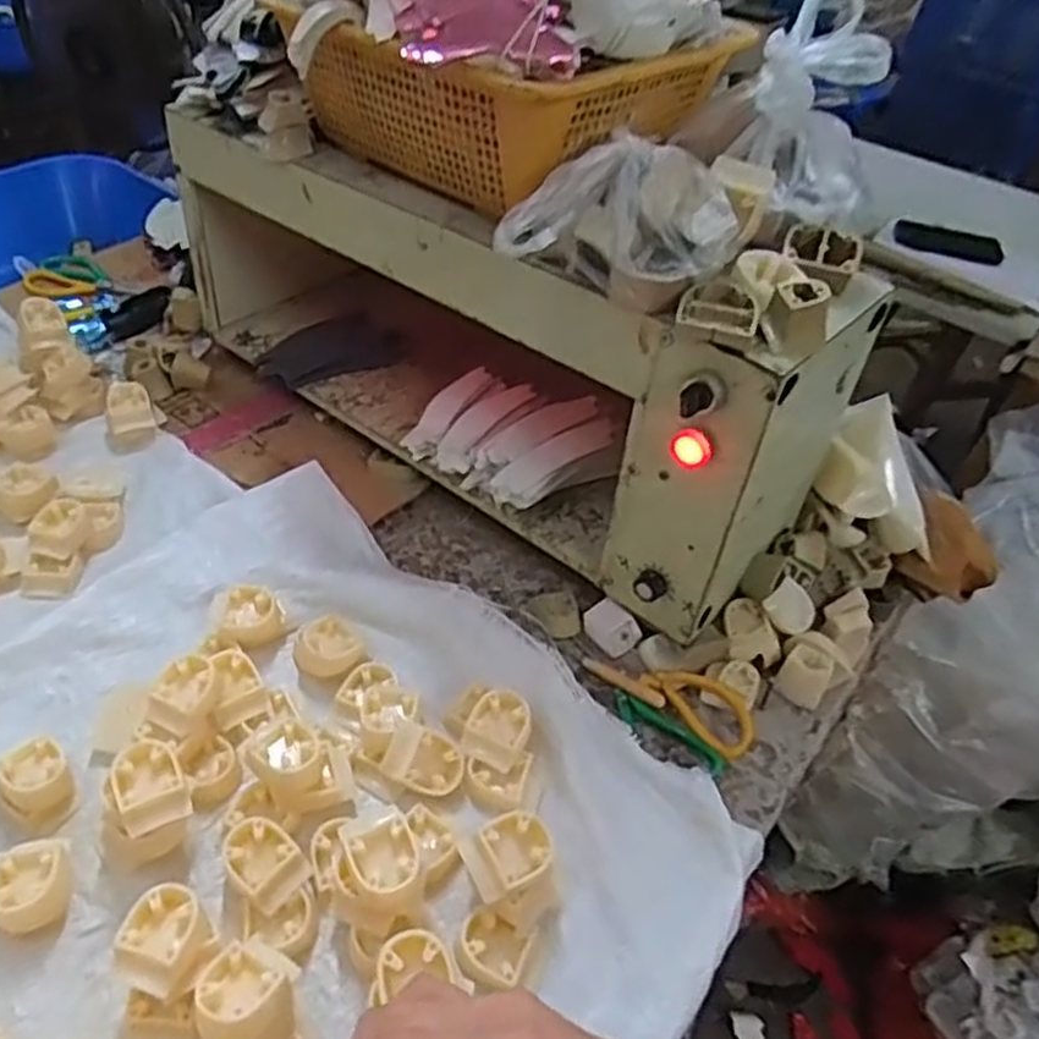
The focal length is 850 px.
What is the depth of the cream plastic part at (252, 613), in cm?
77.5
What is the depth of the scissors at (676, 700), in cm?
73.7
